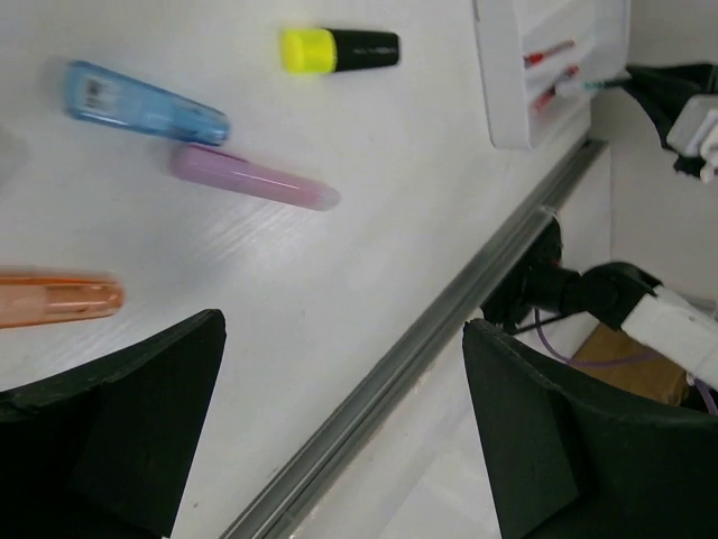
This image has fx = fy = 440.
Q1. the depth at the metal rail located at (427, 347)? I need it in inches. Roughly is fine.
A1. Around 20 in

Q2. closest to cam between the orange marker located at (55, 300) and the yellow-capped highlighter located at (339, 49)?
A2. The orange marker

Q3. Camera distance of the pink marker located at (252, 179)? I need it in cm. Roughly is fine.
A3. Around 27 cm

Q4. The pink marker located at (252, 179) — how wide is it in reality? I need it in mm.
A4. Around 20 mm

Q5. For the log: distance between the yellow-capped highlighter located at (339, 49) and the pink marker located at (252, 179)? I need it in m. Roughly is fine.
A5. Around 0.11 m

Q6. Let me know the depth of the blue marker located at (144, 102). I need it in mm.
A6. Around 222 mm

